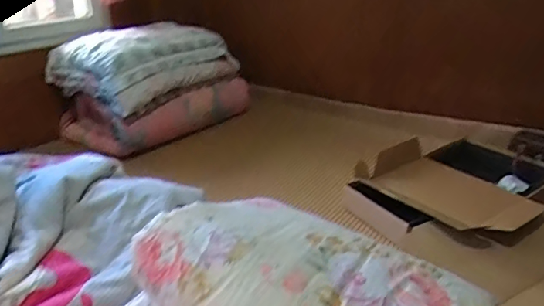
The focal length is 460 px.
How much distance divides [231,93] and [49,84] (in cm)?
67.6

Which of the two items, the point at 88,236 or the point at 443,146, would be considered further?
the point at 443,146

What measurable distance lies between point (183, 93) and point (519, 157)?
1214 mm

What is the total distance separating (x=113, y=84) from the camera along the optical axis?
1.509 m

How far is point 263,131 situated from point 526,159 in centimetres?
98.7

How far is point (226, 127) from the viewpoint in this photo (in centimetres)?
200.5

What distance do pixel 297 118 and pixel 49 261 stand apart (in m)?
1.078

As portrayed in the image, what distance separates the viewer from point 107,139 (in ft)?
5.293

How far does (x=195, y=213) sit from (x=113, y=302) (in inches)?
12.74

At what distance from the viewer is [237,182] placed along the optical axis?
86.26 inches

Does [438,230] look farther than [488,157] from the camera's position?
No

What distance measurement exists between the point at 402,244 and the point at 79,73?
118.2 cm

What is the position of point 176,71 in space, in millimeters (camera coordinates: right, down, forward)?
(-343, -293, 1652)

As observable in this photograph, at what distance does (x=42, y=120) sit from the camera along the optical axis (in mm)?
1762

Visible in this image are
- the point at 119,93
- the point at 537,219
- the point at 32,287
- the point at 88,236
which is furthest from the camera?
the point at 119,93

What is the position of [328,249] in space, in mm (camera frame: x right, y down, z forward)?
(91, 155, 736)

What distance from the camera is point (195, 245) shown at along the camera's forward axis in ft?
2.120

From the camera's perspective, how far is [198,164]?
2169 mm

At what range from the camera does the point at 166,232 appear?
667 millimetres

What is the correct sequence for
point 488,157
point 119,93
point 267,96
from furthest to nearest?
point 267,96 > point 488,157 > point 119,93

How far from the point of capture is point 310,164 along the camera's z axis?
188.8 cm

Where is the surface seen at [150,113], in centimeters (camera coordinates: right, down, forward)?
(-43.0, -14.0, 162.5)

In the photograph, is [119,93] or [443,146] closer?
[119,93]
